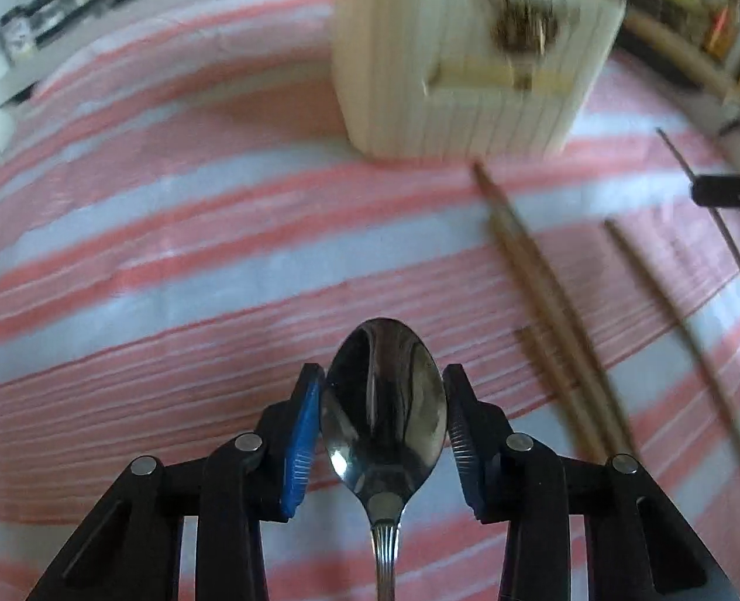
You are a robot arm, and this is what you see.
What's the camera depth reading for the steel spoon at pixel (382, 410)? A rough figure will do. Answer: ~10 centimeters
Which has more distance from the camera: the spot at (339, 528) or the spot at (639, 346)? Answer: the spot at (639, 346)
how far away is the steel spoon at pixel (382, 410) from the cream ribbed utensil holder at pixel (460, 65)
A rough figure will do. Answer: ~16 centimeters
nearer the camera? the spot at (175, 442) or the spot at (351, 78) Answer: the spot at (175, 442)
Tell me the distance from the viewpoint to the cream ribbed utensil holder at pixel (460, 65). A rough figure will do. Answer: ~15 centimeters
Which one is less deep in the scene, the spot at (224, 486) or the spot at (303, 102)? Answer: the spot at (224, 486)
